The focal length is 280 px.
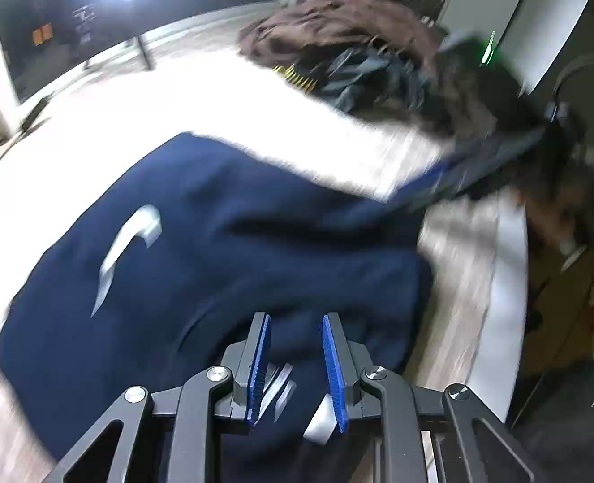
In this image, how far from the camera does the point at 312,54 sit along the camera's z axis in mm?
335

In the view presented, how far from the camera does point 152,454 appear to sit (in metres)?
0.049

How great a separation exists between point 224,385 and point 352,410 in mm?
37

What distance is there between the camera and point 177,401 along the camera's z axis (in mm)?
63

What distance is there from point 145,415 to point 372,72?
412 mm

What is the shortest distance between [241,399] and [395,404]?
0.139 ft

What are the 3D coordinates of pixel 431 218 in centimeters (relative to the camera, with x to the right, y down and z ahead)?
(15.2, -2.7, 28.3)

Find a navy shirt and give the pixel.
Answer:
(221, 231)

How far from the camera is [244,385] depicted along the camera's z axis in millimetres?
71

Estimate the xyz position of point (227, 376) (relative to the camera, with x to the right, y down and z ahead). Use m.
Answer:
(-0.021, 0.040, 0.072)

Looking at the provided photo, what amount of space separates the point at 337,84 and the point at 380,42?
0.395 feet

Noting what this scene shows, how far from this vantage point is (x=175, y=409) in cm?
6.0

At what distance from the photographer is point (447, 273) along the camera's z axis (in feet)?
0.830

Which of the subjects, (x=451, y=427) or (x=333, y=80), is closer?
(x=451, y=427)

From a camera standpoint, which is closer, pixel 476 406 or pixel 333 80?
pixel 476 406

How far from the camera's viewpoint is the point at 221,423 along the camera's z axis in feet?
0.200

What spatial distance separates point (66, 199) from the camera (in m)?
0.225

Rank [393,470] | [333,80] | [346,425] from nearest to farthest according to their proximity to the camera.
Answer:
[393,470] < [346,425] < [333,80]
